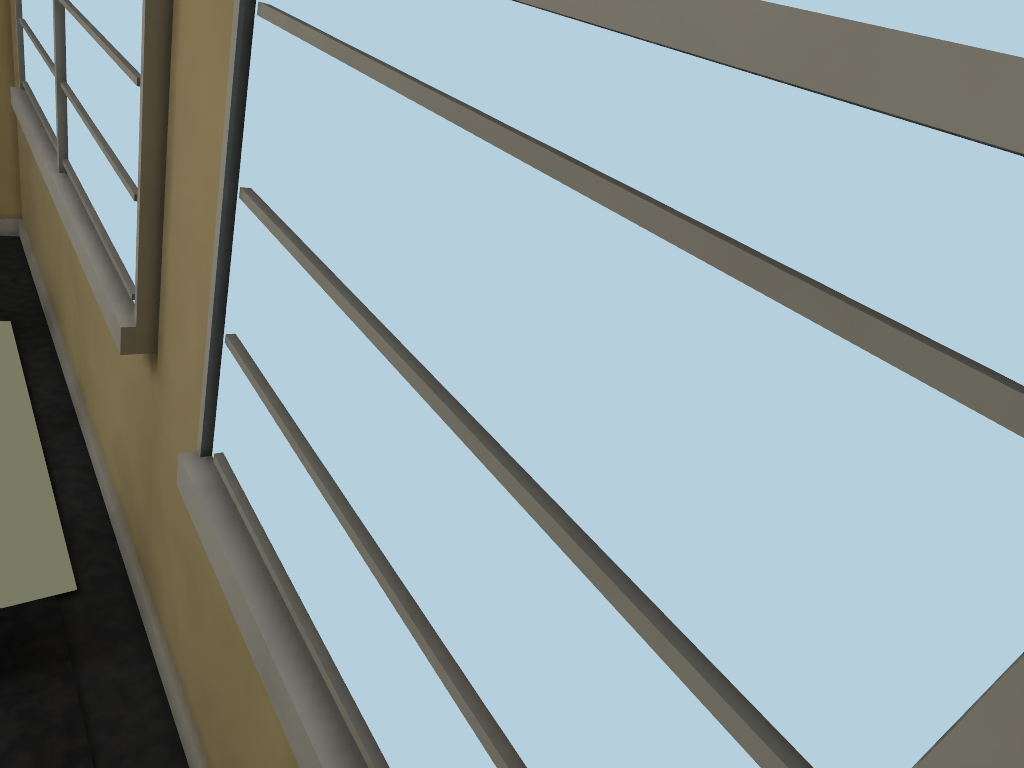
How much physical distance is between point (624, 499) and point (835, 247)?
0.681 ft

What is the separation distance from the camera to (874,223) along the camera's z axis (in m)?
0.316

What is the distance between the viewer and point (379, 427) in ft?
2.314

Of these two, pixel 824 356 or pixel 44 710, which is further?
pixel 44 710

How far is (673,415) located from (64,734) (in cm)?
181.7

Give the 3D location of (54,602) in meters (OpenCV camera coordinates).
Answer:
(-1.263, 0.603, 1.840)

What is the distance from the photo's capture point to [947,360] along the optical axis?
285 mm

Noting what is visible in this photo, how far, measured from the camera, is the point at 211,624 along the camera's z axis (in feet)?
4.558

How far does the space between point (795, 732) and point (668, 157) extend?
0.337 meters

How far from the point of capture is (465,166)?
551 mm

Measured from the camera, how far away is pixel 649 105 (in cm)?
40.7

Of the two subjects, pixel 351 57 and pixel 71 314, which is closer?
pixel 351 57

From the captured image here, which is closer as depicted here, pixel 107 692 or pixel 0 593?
pixel 107 692

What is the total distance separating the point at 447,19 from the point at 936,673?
559mm

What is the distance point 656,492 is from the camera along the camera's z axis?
16.95 inches

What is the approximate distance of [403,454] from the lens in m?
0.672

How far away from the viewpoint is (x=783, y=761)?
0.363m

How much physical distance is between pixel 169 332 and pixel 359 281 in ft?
3.022

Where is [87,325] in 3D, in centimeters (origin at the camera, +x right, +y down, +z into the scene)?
(-143.1, -19.7, 224.8)

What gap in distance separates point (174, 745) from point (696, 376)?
70.03 inches

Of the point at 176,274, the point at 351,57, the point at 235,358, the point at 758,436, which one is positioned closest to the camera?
the point at 758,436

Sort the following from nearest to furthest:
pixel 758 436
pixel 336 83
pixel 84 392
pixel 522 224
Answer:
pixel 758 436 → pixel 522 224 → pixel 336 83 → pixel 84 392

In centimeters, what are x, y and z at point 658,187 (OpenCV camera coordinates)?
(9.0, -12.0, 40.8)
